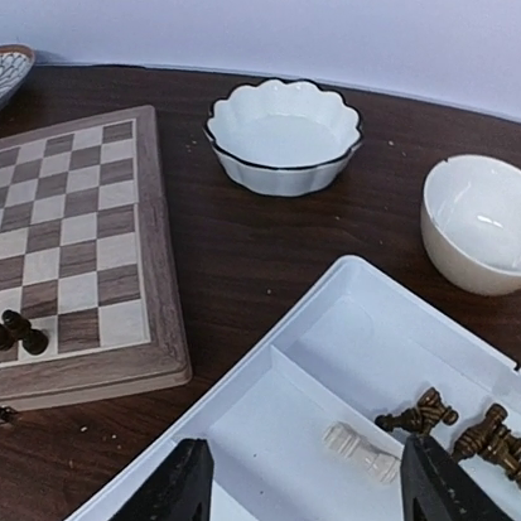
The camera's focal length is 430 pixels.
Operator: Are my fingertips within 500 mm of the dark pawn located at (x=34, y=341)?
Robot: yes
Operator: What is the depth gap between the gripper fingertips and the board located at (x=39, y=222), along the approach direction only?
Robot: Only counting the approach direction, the board located at (x=39, y=222) is forward of the fingertip plane by 217 mm.
Operator: What left-right shift would put the TCP in line with the small white bowl located at (x=493, y=228)?
Robot: The lateral shift required before the jaws line up with the small white bowl located at (x=493, y=228) is 161 mm right.
Operator: If the hand keeps moving straight where it points, how far until the fingertips are level with the small white bowl located at (x=493, y=228)?
Robot: Along the tool axis, the small white bowl located at (x=493, y=228) sits beyond the tool tip by 248 mm.
